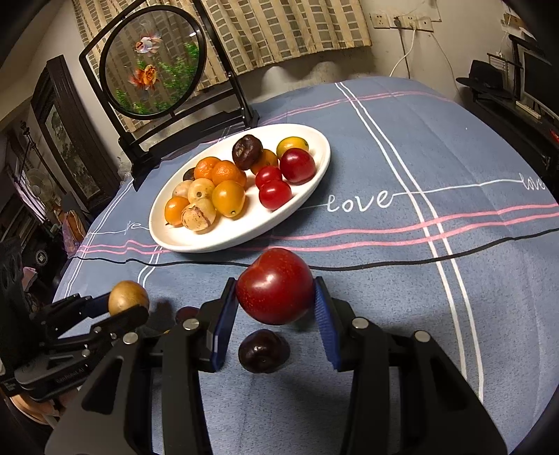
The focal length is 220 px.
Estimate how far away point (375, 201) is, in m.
0.19
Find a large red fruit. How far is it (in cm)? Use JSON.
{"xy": [274, 289], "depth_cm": 10.4}
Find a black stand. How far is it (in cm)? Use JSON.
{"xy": [144, 161], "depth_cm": 50.3}
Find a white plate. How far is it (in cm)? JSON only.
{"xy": [239, 232], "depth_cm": 17.4}
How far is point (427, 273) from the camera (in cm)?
12.6
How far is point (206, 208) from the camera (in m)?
0.23
